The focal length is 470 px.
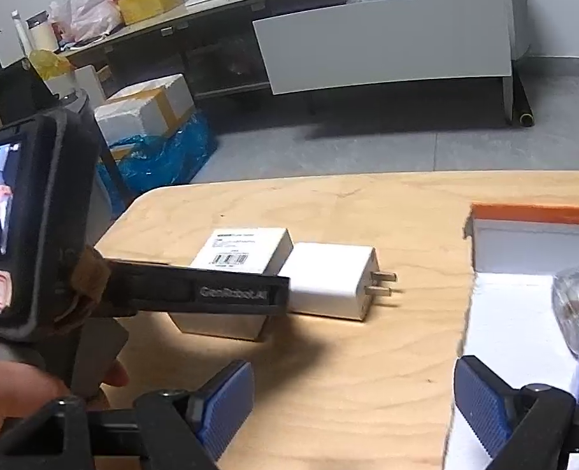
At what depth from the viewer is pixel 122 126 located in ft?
3.943

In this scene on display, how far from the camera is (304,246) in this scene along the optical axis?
291mm

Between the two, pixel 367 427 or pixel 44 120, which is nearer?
pixel 44 120

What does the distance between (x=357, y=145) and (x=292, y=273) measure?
3.343 ft

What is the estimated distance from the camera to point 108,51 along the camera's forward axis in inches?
54.02

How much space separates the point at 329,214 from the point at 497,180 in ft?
0.428

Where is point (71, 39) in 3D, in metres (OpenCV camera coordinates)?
(-0.764, -0.664, 1.413)

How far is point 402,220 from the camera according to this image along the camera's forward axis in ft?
1.070

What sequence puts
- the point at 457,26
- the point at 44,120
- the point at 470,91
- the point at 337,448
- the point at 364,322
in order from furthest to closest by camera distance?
the point at 470,91, the point at 457,26, the point at 364,322, the point at 337,448, the point at 44,120

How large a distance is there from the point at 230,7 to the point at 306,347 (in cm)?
116.0

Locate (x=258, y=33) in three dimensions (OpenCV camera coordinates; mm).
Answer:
(-85, -492, 1093)

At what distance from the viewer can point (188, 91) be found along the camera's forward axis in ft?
4.439

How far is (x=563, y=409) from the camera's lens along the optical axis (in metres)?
0.077

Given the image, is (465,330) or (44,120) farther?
(465,330)

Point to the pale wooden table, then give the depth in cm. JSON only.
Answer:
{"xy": [350, 215], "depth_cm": 34.9}

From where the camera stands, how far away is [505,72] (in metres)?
0.959

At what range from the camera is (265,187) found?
416mm

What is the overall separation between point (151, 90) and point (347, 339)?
1185mm
